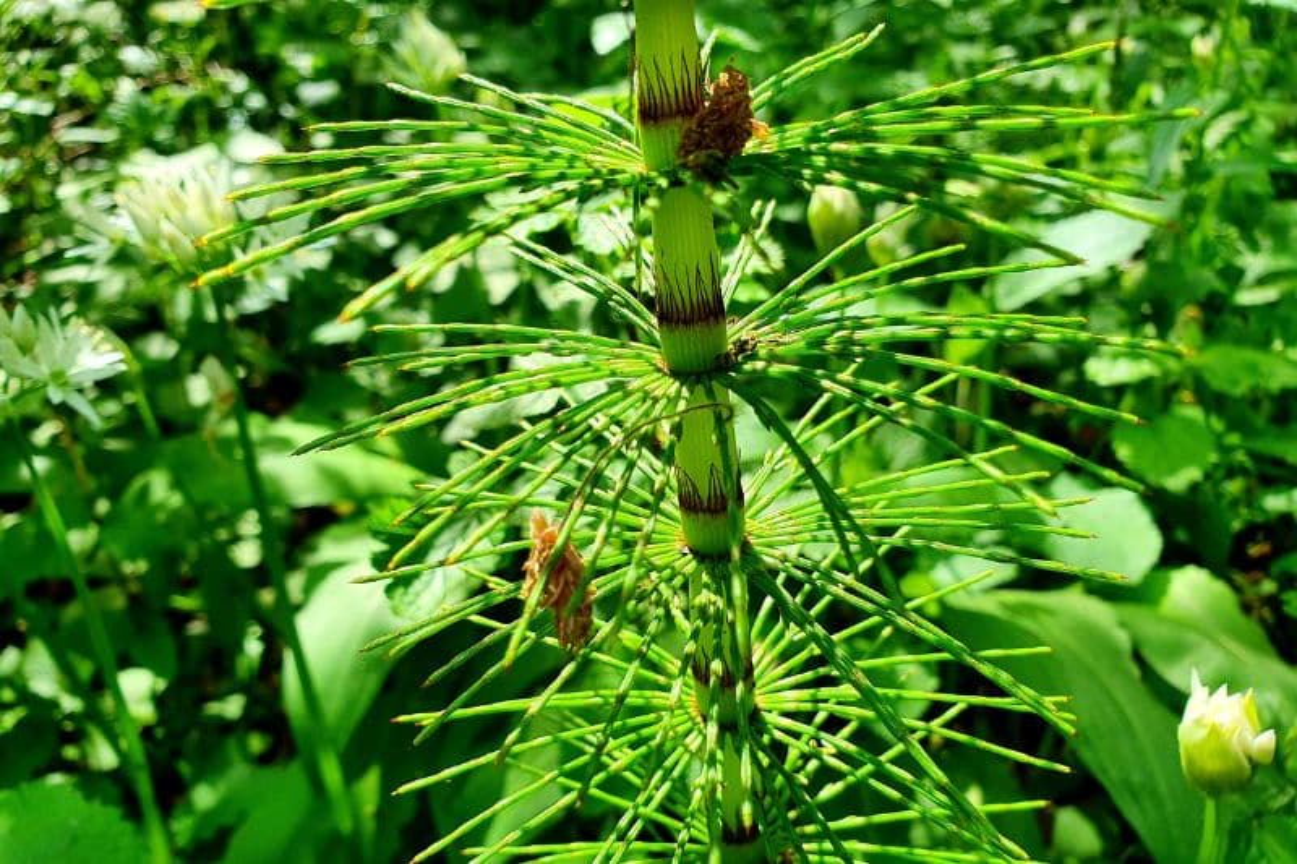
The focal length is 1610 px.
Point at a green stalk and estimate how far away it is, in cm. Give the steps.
Location: (279, 587)
Edges: (216, 290), (347, 835)
Apparent size = √((347 - 216)² + (835 - 290)²) = 561 px
True size ≈ 15.8 cm
Distance from the camera = focal length × true size / apparent size = 1610 × 15.8 / 561 = 45.3 cm
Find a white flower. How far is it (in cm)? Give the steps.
Location: (1221, 738)
Edges: (1197, 670), (1231, 791)
Apparent size = √((1231 - 1197)² + (791 - 670)²) = 126 px
True size ≈ 2.8 cm
Distance from the camera = focal length × true size / apparent size = 1610 × 2.8 / 126 = 35.8 cm
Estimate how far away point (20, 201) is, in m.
0.602
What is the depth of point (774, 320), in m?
0.324
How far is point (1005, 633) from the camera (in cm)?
46.6
